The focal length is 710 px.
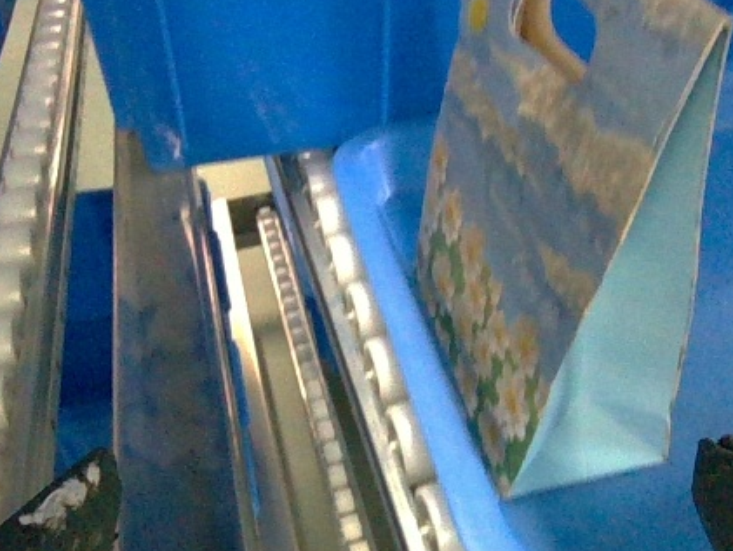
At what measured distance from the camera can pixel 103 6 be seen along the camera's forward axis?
0.975 feet

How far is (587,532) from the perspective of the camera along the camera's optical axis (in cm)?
22.0

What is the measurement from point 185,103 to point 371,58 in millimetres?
92

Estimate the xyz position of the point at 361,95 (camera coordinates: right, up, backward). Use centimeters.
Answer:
(-0.3, 9.1, -35.5)

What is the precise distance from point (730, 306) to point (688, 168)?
17.5cm

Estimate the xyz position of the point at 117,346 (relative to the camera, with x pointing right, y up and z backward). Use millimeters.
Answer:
(-98, -28, -272)

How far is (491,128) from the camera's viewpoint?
8.81 inches

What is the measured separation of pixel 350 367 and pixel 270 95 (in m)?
0.141

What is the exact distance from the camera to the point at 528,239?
204 mm

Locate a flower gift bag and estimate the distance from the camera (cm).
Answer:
[547, 224], 19.3 cm

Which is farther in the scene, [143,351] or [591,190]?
[143,351]

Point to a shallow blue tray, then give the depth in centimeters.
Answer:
(477, 548), 19.1 centimeters

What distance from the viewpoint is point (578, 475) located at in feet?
0.744

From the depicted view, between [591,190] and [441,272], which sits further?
[441,272]

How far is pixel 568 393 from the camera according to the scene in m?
0.202

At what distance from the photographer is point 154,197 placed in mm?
337

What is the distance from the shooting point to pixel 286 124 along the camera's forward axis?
0.356 meters

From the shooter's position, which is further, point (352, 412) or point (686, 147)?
point (352, 412)

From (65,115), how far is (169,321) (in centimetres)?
24.8
